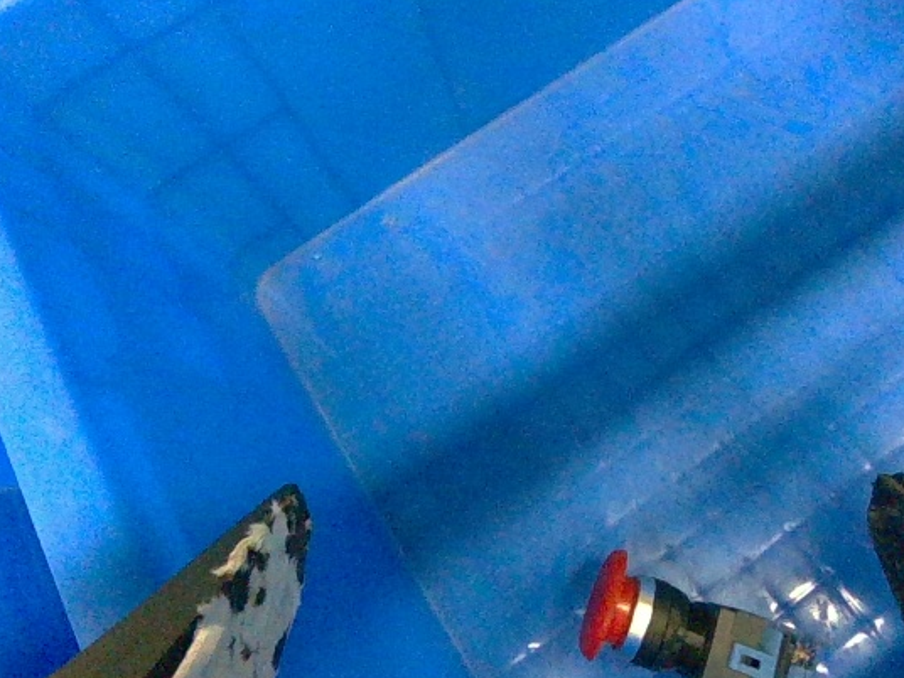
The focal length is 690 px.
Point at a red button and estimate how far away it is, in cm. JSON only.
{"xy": [614, 592], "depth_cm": 22.8}
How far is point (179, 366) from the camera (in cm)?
19.9
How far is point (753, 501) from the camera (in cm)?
27.2
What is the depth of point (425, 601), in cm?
26.8
